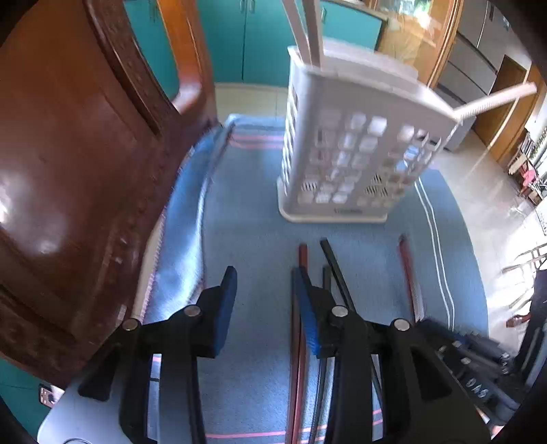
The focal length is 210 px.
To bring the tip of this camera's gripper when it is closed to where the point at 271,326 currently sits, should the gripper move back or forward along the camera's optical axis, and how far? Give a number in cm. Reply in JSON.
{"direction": "forward", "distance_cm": 3.5}

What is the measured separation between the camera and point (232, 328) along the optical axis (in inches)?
6.34

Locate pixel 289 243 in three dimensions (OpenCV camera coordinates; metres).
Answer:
(0.025, 0.022, 0.211)

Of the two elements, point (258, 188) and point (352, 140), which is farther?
point (258, 188)

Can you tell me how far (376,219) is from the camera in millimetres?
231

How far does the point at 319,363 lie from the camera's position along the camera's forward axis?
150mm

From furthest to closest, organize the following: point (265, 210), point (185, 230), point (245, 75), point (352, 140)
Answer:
point (245, 75) → point (265, 210) → point (185, 230) → point (352, 140)

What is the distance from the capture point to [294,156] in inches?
6.51

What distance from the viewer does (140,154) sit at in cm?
11.5

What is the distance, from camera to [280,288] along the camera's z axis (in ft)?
0.610

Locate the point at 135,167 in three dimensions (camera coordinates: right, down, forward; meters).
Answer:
(-0.081, -0.034, 0.111)

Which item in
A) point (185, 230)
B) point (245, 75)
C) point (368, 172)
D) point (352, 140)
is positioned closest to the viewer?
point (352, 140)

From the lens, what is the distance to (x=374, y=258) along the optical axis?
8.18 inches

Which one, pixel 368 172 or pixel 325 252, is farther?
pixel 325 252

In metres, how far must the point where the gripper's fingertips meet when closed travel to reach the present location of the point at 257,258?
0.068

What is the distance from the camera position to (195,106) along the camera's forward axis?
0.593 feet

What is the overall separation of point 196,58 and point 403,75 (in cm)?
21.3

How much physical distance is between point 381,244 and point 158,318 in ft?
0.808

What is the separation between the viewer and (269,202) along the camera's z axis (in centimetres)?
23.3

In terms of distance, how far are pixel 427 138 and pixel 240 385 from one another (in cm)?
25.4

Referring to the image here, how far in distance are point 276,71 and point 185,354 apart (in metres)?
1.500

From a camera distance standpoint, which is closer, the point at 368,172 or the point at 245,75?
the point at 368,172

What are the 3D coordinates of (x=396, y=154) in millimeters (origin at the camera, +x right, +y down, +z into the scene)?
(110, -56, 144)

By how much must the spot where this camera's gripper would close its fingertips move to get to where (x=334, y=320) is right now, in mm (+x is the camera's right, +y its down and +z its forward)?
(26, 2, -61)

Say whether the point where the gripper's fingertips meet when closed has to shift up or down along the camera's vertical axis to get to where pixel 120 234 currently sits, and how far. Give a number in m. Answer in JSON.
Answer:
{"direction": "up", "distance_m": 0.027}

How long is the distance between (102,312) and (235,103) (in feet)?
4.240

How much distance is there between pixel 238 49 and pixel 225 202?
4.325 feet
